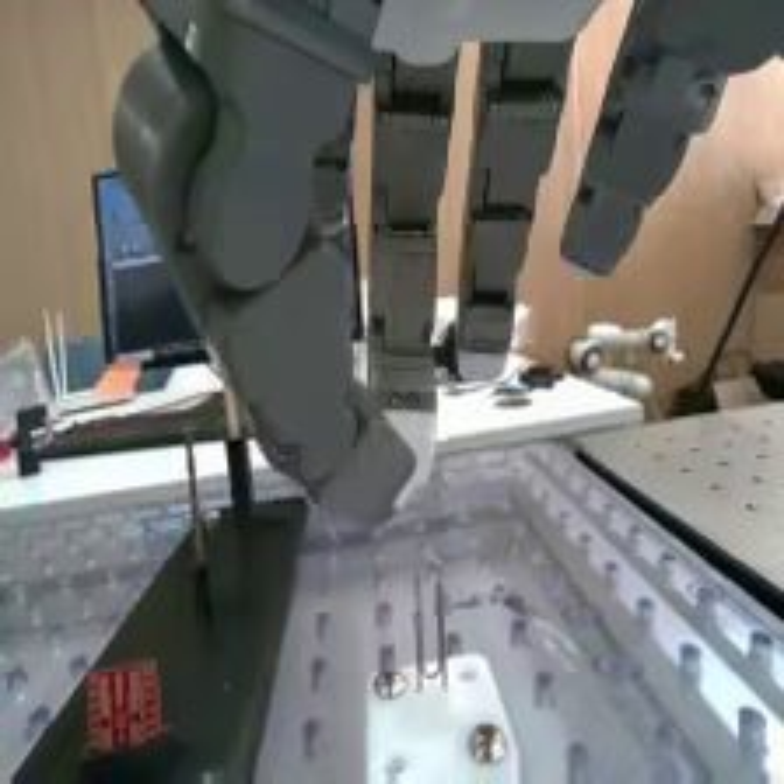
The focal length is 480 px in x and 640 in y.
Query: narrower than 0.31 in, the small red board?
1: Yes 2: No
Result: 2
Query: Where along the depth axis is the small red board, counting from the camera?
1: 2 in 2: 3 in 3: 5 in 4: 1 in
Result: 3
